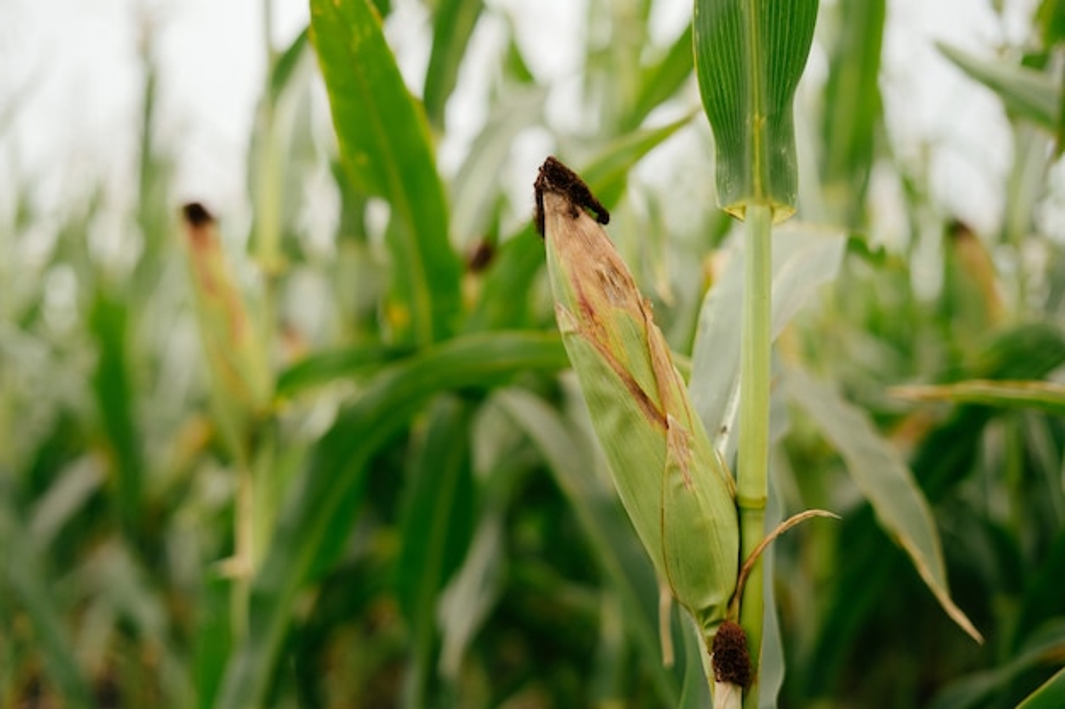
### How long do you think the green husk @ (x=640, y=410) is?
about 0.218m

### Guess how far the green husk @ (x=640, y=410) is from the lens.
about 0.549m

